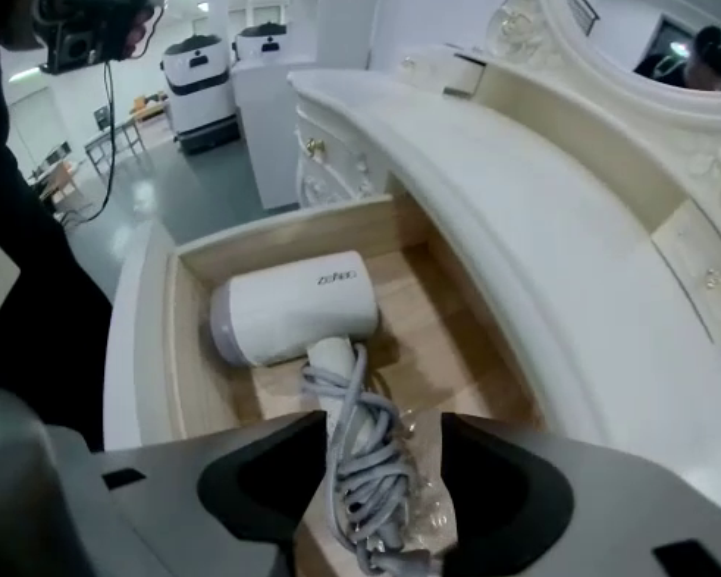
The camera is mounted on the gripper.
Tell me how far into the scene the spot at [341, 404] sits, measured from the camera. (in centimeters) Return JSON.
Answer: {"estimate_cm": 14.0}
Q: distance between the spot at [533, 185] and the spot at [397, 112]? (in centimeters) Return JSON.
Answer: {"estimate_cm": 17.0}
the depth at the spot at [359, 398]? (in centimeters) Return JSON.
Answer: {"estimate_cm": 14.2}
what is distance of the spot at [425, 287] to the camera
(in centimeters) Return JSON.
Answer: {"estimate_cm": 24.8}
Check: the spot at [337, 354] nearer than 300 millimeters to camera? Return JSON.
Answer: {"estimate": true}
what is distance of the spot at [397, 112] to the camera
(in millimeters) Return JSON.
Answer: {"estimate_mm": 218}
